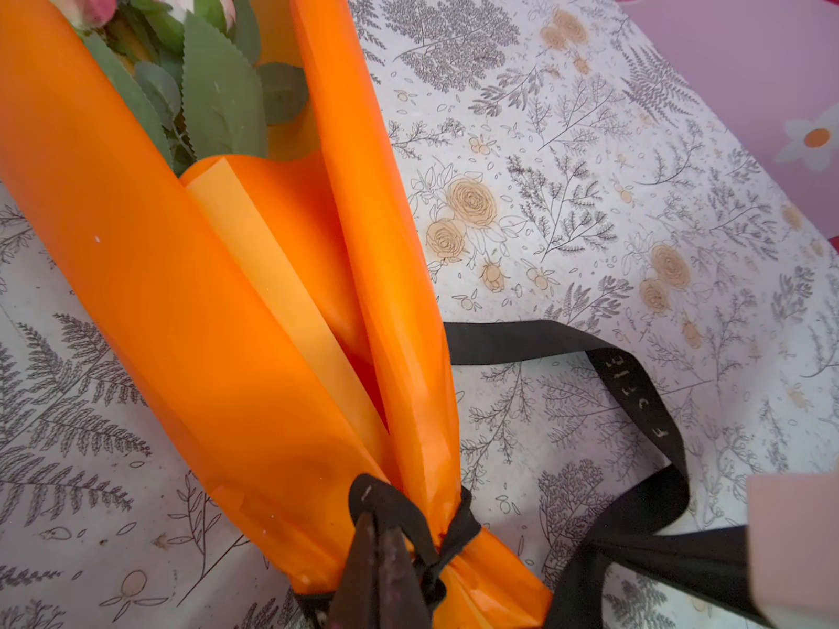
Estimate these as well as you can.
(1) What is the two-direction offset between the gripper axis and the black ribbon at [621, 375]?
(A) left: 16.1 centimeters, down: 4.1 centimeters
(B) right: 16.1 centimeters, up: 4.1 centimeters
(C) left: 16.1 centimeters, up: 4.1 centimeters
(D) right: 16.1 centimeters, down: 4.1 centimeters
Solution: D
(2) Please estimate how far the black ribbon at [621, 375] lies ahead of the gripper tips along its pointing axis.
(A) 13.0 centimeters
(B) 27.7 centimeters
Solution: A
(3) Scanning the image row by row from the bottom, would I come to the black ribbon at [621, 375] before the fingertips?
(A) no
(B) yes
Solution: A
